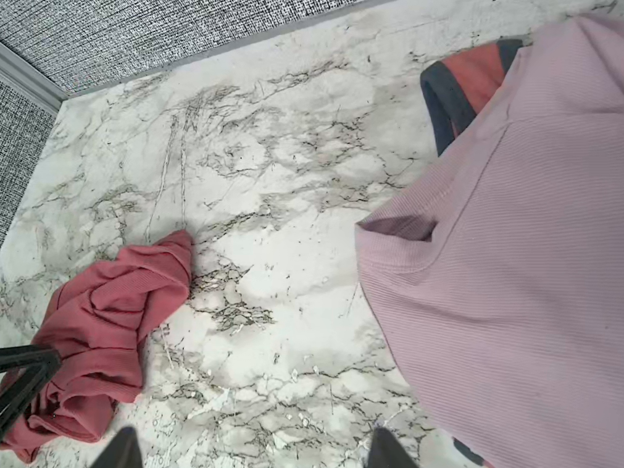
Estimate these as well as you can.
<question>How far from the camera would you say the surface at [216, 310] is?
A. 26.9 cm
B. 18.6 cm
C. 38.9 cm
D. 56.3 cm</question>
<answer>C</answer>
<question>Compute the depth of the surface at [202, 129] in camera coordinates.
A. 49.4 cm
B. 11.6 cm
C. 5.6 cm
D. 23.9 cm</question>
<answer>A</answer>
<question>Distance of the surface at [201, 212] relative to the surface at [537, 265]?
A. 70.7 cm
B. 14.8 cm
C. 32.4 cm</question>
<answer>C</answer>
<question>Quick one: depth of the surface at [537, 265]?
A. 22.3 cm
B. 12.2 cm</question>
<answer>A</answer>
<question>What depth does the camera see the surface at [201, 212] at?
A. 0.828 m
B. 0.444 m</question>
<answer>B</answer>
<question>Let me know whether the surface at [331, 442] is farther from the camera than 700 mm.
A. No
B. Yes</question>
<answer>A</answer>
